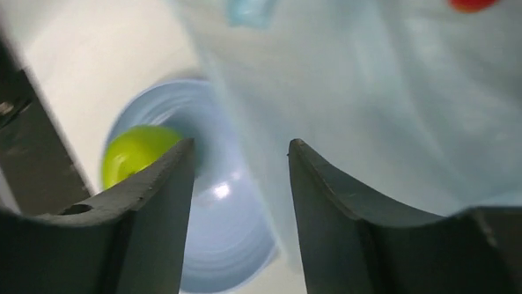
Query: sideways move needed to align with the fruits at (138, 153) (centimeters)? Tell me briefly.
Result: 8.1 centimetres left, approximately.
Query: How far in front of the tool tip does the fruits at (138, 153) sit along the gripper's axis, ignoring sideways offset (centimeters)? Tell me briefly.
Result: 6.5 centimetres or so.
